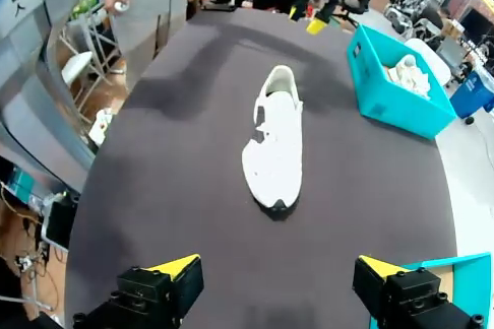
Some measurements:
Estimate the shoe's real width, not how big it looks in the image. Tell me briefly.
Just about 96 mm.
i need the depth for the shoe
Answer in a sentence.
It's roughly 358 mm from the lens.
